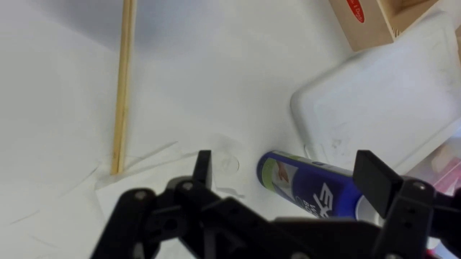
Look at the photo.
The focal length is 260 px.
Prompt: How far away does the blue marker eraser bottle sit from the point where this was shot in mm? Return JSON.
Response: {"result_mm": 225}

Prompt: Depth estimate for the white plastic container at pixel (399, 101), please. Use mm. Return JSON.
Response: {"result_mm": 408}

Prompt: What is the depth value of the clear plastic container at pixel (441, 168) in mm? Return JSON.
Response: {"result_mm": 424}

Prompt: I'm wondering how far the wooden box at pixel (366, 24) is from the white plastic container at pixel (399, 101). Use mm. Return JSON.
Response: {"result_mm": 147}

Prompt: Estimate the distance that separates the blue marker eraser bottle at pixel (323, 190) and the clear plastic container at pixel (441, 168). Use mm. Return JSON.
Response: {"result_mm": 325}

